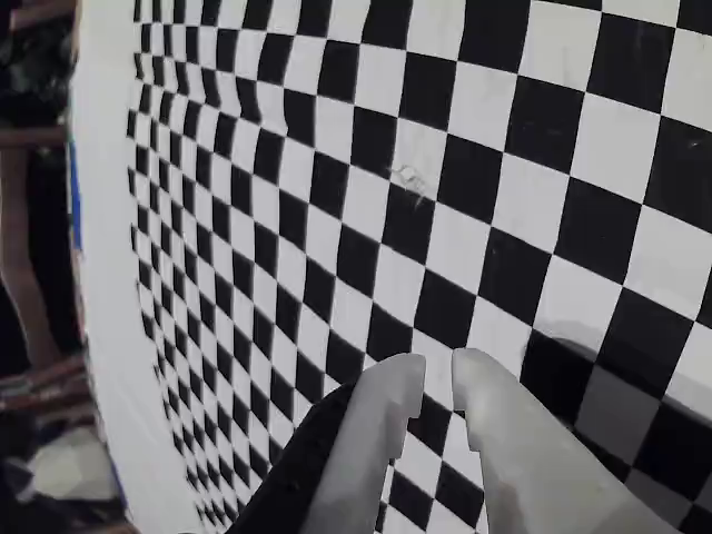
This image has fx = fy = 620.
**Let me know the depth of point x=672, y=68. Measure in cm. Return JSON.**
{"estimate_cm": 11.2}

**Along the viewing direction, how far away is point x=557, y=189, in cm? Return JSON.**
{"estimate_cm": 14.2}

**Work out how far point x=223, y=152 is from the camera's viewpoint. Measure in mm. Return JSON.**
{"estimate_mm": 266}

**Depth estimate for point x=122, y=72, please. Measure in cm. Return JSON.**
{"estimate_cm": 37.6}

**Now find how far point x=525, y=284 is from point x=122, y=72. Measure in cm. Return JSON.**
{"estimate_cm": 35.0}

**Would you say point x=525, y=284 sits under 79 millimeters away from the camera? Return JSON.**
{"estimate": false}

